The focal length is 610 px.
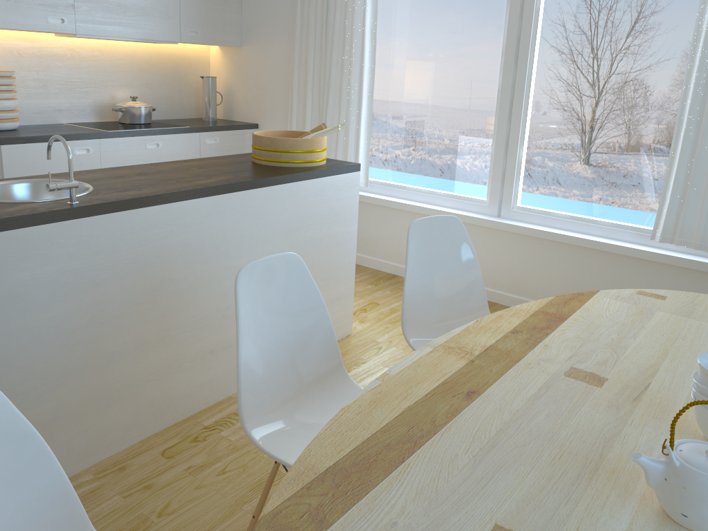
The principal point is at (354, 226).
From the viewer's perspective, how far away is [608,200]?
11.6 feet

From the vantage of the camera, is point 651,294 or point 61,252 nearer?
point 61,252

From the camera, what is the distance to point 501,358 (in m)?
1.56

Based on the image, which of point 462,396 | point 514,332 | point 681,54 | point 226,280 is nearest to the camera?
point 462,396

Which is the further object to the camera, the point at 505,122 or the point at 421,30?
the point at 421,30

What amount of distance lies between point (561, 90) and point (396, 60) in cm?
117

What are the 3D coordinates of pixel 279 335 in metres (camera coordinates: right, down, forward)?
(-0.21, 0.31, 1.75)

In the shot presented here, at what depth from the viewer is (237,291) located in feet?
5.28

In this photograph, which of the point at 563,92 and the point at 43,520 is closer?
the point at 43,520

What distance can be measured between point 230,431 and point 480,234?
2.15 metres

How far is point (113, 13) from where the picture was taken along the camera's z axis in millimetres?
4039

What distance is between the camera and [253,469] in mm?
2214

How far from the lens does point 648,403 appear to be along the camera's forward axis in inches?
54.1

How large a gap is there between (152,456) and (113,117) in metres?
3.06

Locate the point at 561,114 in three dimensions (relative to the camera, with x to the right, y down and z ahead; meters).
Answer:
(1.22, -0.66, 3.60)

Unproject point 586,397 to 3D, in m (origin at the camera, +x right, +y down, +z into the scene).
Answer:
(0.53, 0.39, 1.38)

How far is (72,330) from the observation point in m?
2.03

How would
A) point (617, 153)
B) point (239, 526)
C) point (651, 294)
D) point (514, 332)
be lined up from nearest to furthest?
point (514, 332) → point (239, 526) → point (651, 294) → point (617, 153)

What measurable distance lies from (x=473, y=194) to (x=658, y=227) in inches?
46.0

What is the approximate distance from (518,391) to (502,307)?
101 inches

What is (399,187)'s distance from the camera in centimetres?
436

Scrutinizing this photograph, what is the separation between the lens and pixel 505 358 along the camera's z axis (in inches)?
61.3

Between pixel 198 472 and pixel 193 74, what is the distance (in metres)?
3.71
